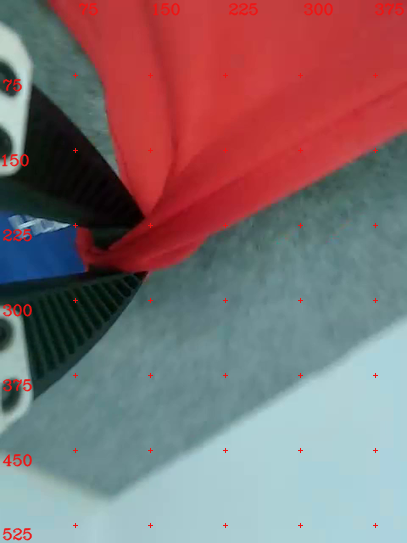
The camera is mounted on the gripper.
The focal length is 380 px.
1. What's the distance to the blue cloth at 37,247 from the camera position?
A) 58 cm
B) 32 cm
B) 32 cm
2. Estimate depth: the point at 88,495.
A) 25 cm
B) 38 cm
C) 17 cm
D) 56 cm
D) 56 cm
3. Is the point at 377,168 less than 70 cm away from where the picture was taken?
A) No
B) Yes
B) Yes
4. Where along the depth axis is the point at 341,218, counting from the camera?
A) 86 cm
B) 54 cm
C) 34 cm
C) 34 cm
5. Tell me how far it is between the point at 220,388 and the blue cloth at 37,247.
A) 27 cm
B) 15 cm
A) 27 cm
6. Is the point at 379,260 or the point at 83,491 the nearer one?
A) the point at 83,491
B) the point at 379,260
B) the point at 379,260
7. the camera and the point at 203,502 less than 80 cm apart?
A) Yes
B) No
A) Yes
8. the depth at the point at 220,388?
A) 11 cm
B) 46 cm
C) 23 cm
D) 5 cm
B) 46 cm
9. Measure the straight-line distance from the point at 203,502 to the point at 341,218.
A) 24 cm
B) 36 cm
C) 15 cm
B) 36 cm
